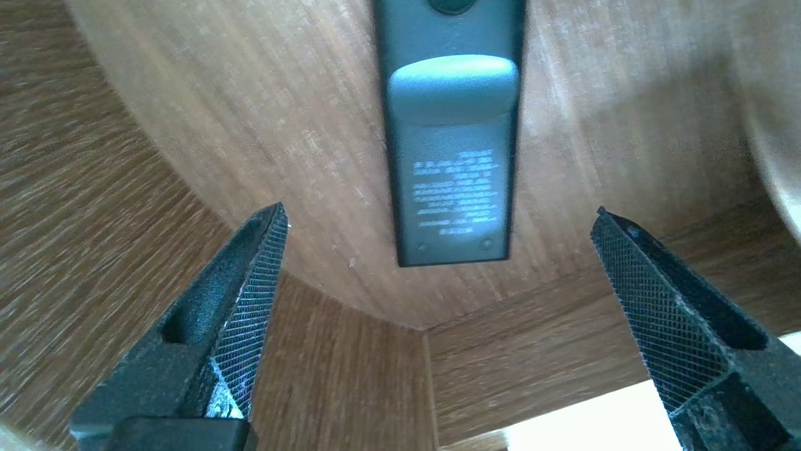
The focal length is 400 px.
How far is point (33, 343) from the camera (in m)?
0.10
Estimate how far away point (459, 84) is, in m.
0.14
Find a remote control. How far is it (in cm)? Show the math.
Pixel: (452, 157)
Endpoints: (386, 133), (516, 133)
Size in the image = 516 - 386 = 130 px
Actual size ≈ 5.0 cm
Distance from the camera = focal length · actual size / size in the image = 400 · 5.0 / 130 = 15.4 cm
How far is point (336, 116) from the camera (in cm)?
16.3
